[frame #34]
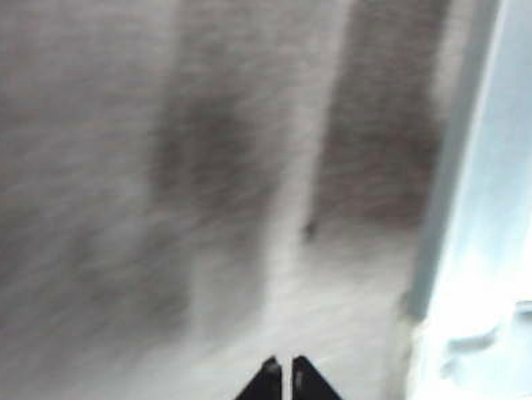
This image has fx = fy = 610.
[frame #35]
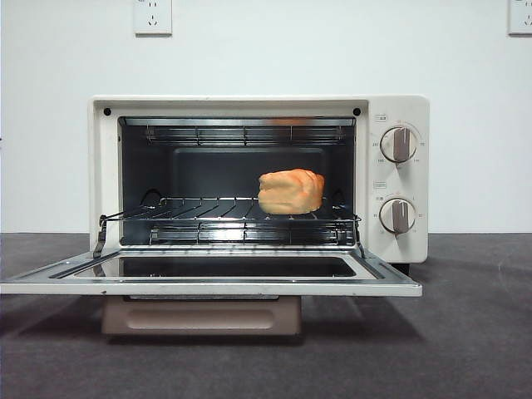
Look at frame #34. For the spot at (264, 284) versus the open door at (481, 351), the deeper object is the spot at (264, 284).
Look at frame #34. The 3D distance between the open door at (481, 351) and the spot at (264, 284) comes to two inches.
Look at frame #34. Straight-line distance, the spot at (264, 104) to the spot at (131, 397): three inches.
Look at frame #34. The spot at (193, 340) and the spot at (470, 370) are two inches apart.
